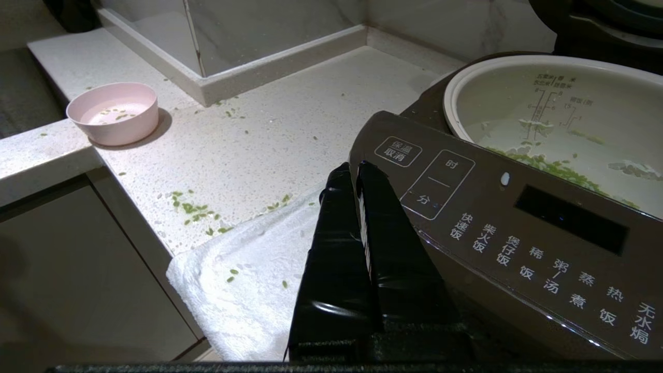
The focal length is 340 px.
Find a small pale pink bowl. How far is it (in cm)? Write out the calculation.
Pixel: (114, 112)
Edges: (75, 122), (157, 106)
Apparent span = √((157 - 75)² + (122 - 106)²) = 84 px
Physical span ≈ 12.5 cm
Depth = focal length × physical span / apparent span = 340 × 12.5 / 84 = 50.6 cm
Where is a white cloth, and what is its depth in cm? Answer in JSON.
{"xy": [240, 309], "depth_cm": 31.5}
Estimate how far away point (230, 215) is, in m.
0.405
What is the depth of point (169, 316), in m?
0.844
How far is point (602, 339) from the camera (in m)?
0.118
